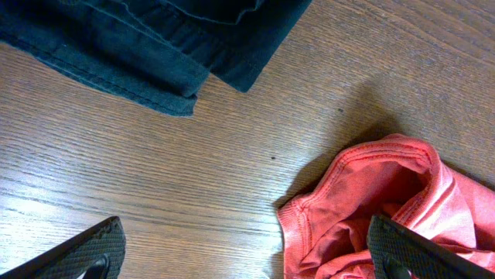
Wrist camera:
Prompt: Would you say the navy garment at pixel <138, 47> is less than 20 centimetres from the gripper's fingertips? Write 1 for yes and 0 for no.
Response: 1

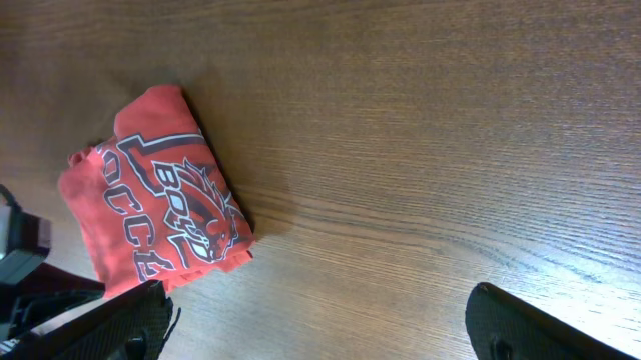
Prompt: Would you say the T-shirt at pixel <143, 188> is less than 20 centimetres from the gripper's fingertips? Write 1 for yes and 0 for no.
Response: 0

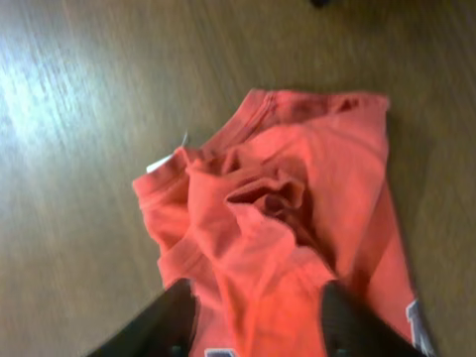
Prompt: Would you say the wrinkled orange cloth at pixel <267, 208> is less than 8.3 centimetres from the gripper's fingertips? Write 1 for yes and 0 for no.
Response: 0

